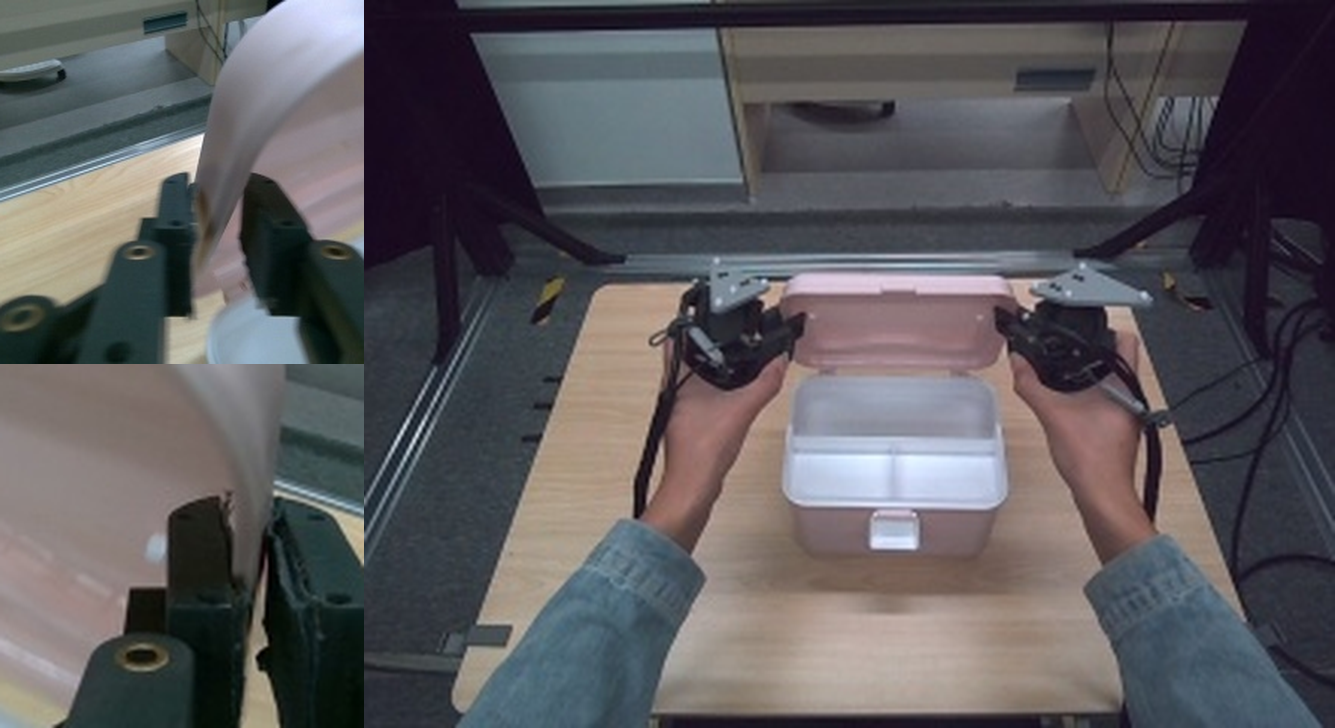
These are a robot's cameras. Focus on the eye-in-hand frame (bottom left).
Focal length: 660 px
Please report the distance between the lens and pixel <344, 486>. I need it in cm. About 141 cm.
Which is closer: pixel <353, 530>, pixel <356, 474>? Pixel <353, 530>.
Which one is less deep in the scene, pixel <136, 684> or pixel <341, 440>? Pixel <136, 684>.
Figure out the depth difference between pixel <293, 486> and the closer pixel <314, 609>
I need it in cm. About 133 cm.
